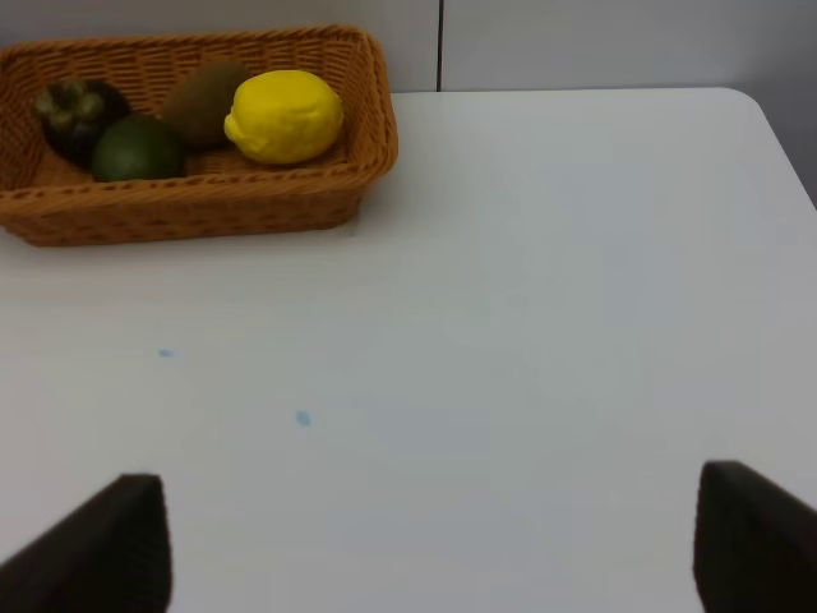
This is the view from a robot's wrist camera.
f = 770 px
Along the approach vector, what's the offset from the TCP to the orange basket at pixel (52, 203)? around 358 mm
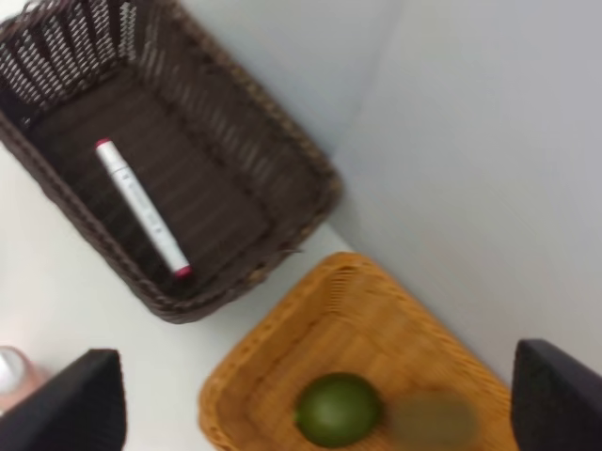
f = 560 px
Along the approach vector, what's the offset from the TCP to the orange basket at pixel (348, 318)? around 377 mm
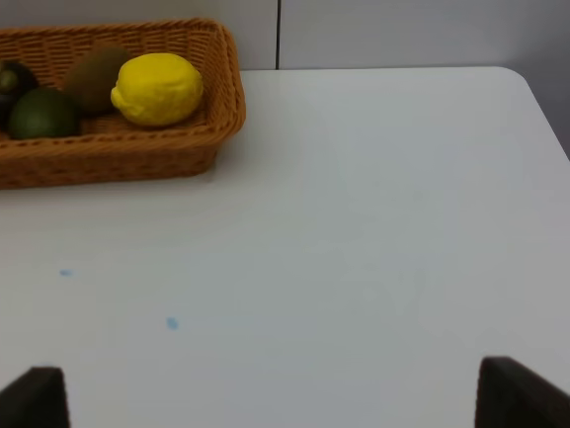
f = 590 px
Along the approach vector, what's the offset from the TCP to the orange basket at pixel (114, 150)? around 374 mm
